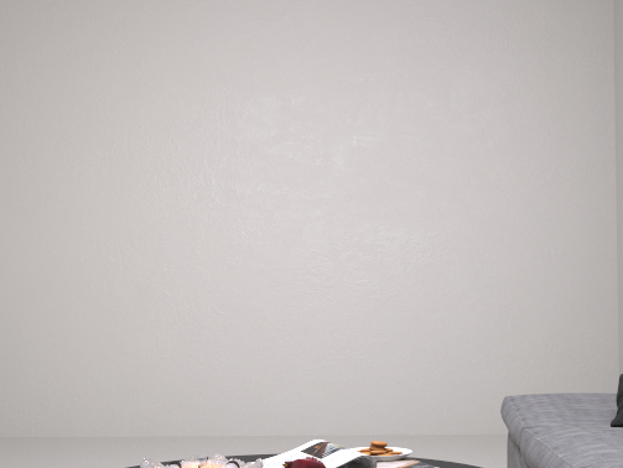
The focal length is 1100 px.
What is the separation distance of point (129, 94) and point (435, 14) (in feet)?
6.72

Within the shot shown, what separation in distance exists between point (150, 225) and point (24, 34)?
4.92 feet

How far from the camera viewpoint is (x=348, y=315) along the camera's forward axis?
23.0 ft

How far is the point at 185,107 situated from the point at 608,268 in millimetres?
2920

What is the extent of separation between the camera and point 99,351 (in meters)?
7.08

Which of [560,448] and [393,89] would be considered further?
[393,89]

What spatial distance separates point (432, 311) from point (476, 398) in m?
0.62

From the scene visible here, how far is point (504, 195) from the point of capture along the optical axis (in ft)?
23.1

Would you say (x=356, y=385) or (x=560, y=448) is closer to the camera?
(x=560, y=448)

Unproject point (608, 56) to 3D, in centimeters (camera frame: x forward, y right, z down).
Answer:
(706, 192, -115)

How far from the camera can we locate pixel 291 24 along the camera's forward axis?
23.5ft

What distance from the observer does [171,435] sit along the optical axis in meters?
7.02

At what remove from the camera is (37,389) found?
7078 millimetres

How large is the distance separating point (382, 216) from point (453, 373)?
43.6 inches

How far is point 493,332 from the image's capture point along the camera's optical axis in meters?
6.97

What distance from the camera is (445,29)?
7119 millimetres

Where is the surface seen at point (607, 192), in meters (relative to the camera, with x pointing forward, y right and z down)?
(7.00, 1.90, -0.27)

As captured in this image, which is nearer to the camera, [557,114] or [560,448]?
[560,448]

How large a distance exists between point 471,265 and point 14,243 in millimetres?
2945

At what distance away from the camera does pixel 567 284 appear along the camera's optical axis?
6969mm

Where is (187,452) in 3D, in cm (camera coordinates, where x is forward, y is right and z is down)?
(622, -70, 124)
